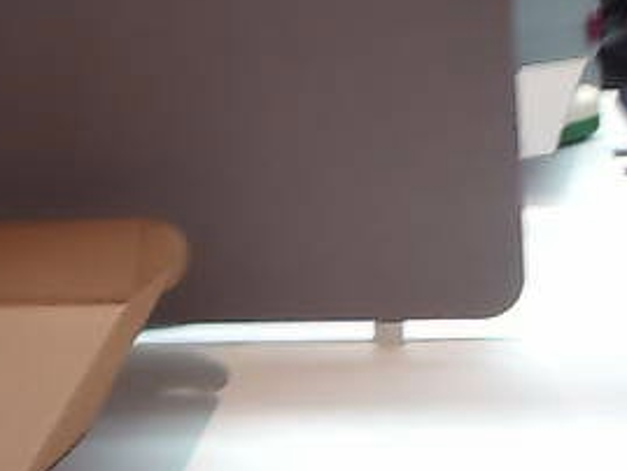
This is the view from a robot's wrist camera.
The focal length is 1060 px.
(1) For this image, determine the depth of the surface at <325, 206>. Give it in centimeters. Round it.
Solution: Depth: 76 centimeters.
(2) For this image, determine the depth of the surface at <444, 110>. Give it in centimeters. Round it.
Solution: Depth: 72 centimeters.
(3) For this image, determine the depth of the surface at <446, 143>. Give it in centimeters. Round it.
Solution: Depth: 73 centimeters.
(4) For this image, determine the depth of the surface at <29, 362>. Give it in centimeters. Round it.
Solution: Depth: 65 centimeters.
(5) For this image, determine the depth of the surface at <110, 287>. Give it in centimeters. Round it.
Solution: Depth: 71 centimeters.
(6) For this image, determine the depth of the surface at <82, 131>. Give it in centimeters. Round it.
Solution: Depth: 76 centimeters.
